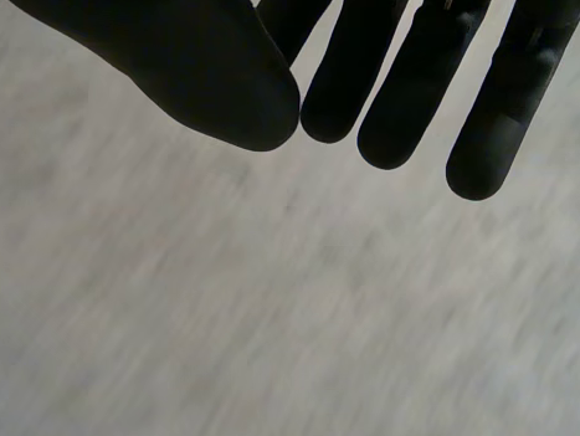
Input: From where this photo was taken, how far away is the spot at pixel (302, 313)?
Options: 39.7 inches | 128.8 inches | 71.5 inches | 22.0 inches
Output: 22.0 inches
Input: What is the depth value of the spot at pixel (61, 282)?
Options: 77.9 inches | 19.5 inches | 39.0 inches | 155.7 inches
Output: 19.5 inches
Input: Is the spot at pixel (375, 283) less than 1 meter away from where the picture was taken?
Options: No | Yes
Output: Yes
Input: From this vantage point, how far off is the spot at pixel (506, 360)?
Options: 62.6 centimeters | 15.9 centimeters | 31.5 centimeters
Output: 62.6 centimeters
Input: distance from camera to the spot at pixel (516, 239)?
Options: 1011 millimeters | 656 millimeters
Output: 656 millimeters
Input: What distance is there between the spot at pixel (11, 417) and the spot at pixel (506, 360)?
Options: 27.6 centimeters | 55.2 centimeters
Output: 55.2 centimeters
